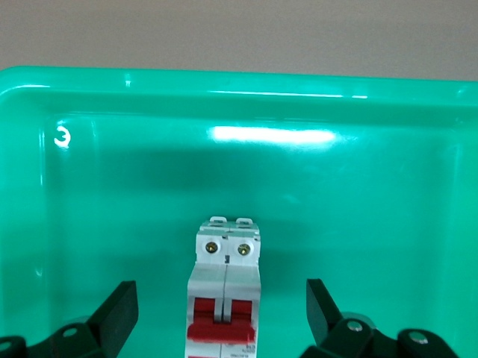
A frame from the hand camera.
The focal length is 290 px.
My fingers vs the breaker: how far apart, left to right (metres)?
right 0.003 m
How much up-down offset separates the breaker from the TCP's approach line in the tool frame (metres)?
up 0.011 m
